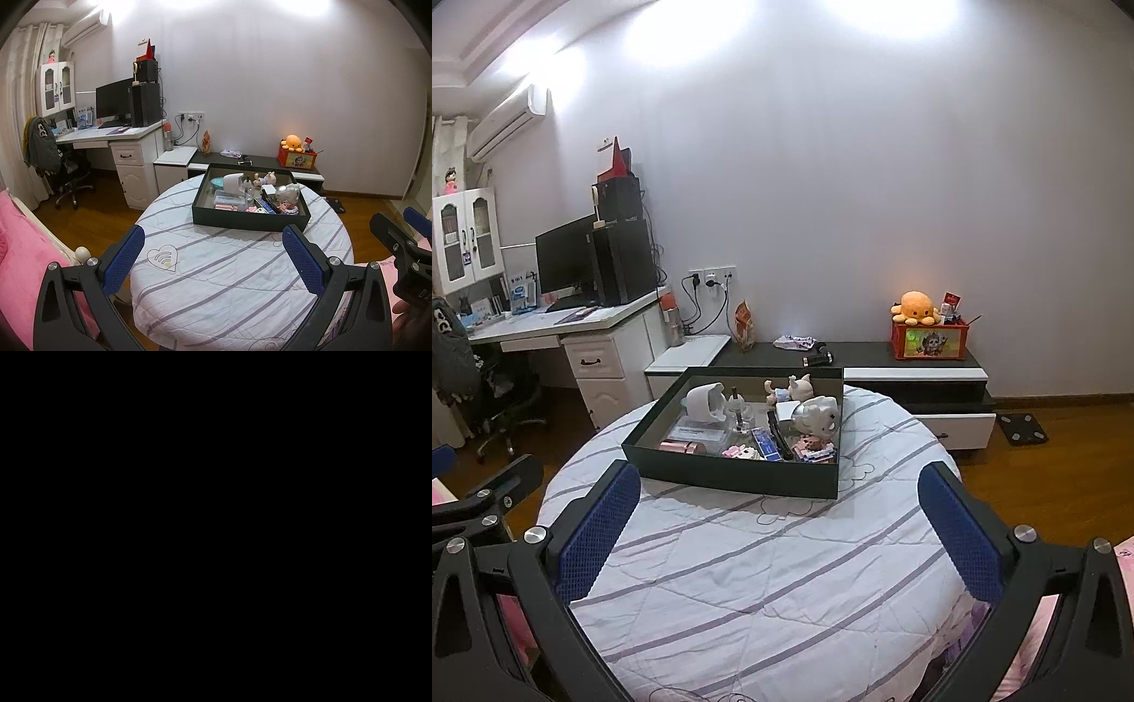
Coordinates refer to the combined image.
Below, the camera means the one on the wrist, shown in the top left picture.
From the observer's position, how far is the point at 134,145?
1.12 m

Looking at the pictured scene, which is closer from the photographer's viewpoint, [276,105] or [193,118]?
[276,105]

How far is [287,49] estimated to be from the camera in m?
1.04

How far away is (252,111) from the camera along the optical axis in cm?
139.2

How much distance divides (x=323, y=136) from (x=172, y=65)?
1.62 metres

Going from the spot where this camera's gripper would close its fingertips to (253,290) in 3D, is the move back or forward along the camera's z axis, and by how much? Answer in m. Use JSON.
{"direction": "forward", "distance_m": 0.109}

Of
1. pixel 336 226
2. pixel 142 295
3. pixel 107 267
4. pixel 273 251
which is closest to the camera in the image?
pixel 107 267

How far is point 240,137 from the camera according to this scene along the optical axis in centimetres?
152.7

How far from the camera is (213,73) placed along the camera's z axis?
127.0 cm

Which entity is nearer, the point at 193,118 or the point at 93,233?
the point at 93,233

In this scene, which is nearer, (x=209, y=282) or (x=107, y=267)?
(x=107, y=267)

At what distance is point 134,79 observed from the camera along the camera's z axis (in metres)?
1.11

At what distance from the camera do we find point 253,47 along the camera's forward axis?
3.592 ft

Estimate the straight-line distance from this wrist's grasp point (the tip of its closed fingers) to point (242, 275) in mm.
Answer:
210

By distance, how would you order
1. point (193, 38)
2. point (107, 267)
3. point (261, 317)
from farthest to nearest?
point (193, 38) → point (261, 317) → point (107, 267)

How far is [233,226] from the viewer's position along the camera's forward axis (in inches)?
14.74

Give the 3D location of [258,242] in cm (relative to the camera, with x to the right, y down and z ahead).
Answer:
(10.2, 14.3, 33.8)

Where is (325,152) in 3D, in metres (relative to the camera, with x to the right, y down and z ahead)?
(1.194, -0.267, 1.440)

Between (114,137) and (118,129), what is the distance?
19.2 cm

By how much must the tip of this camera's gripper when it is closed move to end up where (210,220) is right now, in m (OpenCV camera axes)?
(-0.003, 0.064, 0.245)

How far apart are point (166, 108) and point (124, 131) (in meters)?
0.51

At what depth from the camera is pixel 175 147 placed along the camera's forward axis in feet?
5.33

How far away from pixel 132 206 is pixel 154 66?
1.30 metres

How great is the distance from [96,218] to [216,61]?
1.82m

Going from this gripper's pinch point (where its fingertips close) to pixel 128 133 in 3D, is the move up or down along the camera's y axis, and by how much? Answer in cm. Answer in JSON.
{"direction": "up", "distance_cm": 36.7}

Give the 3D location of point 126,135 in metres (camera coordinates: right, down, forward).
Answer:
(-0.626, -0.311, 1.086)

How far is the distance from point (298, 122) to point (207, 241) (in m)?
1.47
